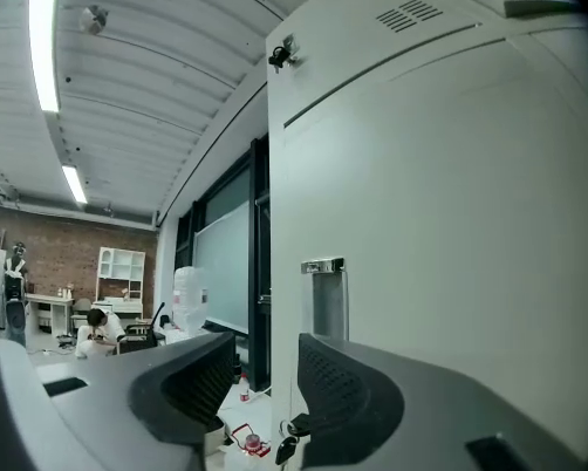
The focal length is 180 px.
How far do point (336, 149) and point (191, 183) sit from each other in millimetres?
2730

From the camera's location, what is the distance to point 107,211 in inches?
104.57

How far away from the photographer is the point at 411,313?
0.322ft

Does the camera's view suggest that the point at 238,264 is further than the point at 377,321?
Yes

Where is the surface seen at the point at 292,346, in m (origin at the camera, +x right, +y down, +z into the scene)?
(0.001, 0.104, 0.150)

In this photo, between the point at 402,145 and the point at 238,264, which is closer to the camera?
the point at 402,145

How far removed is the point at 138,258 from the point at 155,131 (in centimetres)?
300.5

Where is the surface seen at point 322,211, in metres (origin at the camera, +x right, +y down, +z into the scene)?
(0.026, -0.022, 0.159)

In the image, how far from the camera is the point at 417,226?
107 millimetres

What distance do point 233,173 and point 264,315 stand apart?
67.47 inches

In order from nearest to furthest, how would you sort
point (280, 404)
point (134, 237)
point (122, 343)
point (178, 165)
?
point (280, 404)
point (122, 343)
point (178, 165)
point (134, 237)

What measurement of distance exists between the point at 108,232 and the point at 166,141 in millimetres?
2929

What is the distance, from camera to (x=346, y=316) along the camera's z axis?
4.95 inches

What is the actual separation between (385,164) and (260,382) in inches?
59.73

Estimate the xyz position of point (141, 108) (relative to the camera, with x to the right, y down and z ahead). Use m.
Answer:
(-1.531, -1.398, 1.231)

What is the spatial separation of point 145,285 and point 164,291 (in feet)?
2.845

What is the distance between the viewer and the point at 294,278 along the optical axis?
0.166 metres

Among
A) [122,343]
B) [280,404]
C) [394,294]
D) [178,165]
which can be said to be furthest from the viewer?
[178,165]

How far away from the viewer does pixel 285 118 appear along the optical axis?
0.222 meters

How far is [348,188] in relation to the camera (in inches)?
5.74

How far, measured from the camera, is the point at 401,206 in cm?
11.6

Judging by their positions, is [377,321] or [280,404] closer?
[377,321]

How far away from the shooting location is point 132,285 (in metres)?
2.858
